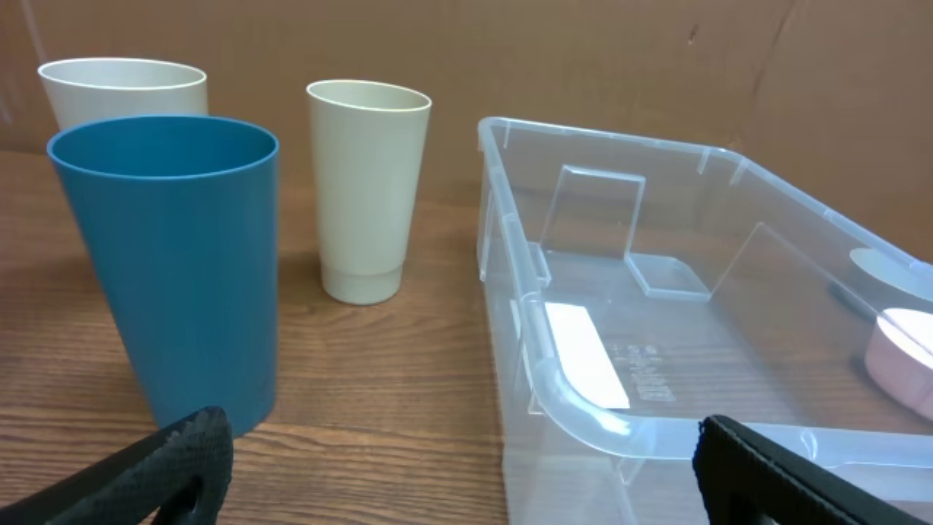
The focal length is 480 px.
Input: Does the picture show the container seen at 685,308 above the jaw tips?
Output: Yes.
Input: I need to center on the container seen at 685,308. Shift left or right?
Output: It's right for the container seen at 685,308.
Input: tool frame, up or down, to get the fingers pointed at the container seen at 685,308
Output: You'd move down.
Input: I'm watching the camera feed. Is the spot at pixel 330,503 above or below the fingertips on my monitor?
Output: In the camera image, the spot at pixel 330,503 is below the fingertips.
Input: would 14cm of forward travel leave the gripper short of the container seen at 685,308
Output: Yes.
